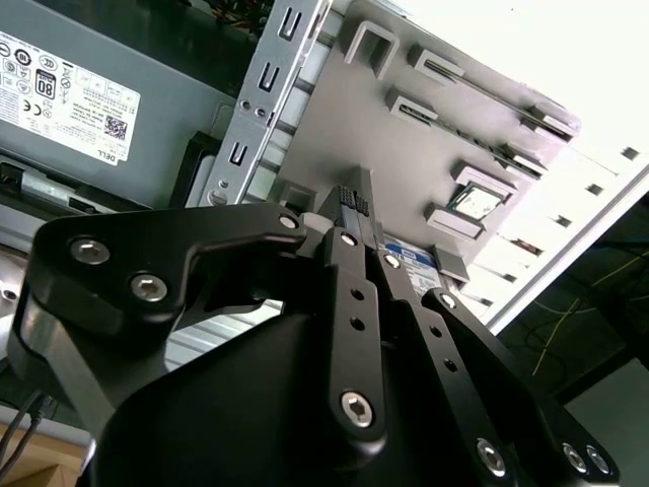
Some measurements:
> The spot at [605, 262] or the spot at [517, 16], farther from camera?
spot at [605, 262]
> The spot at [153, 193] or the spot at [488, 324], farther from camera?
spot at [488, 324]
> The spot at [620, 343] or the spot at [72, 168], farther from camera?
spot at [620, 343]
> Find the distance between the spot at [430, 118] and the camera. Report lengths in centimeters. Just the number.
32.5
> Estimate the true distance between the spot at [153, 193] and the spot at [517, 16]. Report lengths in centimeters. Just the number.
29.2
